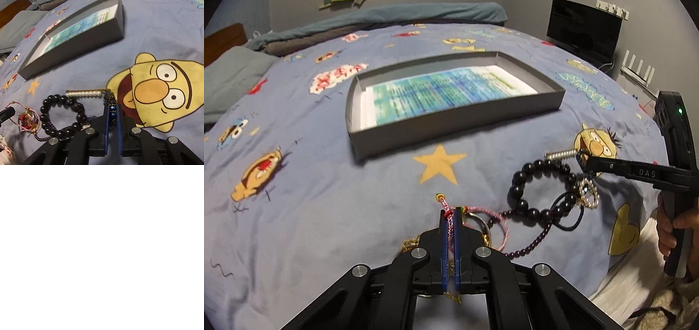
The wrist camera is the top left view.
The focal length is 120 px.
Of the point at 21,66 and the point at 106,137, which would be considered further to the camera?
the point at 21,66

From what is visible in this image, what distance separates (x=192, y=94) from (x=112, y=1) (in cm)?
29.3

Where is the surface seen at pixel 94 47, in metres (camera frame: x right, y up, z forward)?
(-0.011, 0.054, 0.172)

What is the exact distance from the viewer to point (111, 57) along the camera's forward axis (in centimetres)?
14.8

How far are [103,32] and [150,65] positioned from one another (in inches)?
3.06

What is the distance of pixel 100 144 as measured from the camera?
6.8 centimetres

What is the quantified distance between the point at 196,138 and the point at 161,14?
0.20m

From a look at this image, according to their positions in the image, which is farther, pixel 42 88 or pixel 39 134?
pixel 42 88

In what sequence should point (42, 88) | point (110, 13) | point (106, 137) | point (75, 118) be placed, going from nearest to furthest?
point (106, 137), point (75, 118), point (42, 88), point (110, 13)

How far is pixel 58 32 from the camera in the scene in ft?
1.18

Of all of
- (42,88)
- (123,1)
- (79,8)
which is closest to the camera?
(42,88)

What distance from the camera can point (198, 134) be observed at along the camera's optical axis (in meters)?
0.07

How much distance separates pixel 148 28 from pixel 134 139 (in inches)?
5.85

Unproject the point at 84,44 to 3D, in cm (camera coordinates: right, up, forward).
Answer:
(-2.7, 5.7, 17.0)

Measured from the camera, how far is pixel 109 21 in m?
0.14

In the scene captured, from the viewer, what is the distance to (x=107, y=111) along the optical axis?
10.7cm

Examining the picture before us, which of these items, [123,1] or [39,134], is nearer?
[39,134]

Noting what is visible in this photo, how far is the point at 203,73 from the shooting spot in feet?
0.30

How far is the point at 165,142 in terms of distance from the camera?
0.06 metres

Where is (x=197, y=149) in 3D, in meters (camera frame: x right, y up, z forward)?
(0.085, -0.063, 0.067)

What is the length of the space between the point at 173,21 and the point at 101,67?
0.13 m

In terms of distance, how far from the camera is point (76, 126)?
141 millimetres

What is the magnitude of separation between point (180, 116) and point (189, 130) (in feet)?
0.06
